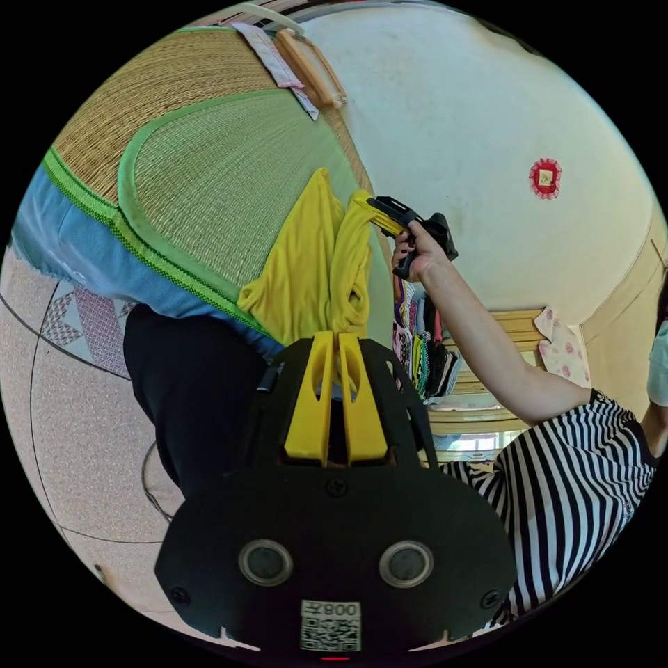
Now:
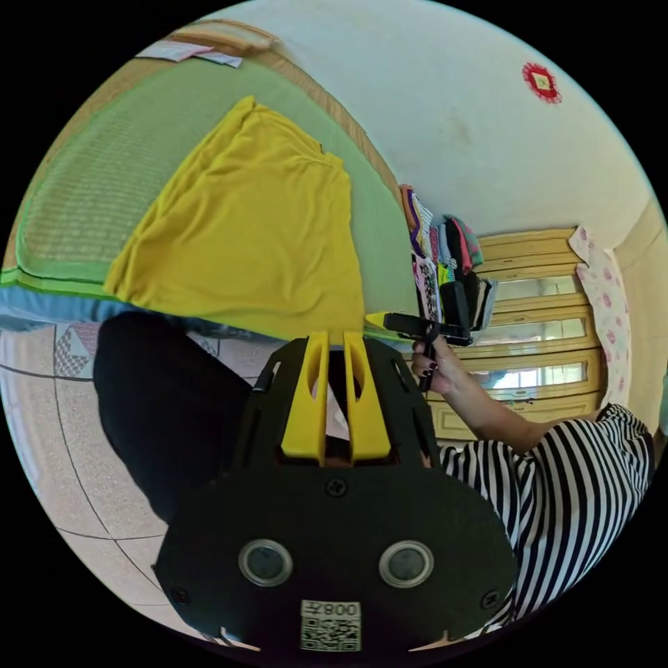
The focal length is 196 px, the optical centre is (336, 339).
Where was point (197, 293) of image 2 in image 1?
[287, 330]
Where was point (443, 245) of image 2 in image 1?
[420, 318]
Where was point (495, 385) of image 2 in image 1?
[452, 448]
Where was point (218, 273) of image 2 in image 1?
[299, 319]
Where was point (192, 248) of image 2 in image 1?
[288, 295]
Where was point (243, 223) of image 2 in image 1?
[314, 285]
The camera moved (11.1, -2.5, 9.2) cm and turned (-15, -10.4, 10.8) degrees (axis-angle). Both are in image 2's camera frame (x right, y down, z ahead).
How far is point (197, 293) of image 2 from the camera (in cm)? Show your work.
Same point in image 1: (287, 330)
Lens distortion: too large to triangulate
Depth ≈ 16.3 cm
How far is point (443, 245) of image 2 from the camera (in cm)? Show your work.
Same point in image 1: (420, 318)
Lens distortion: too large to triangulate
Depth ≈ 132.6 cm
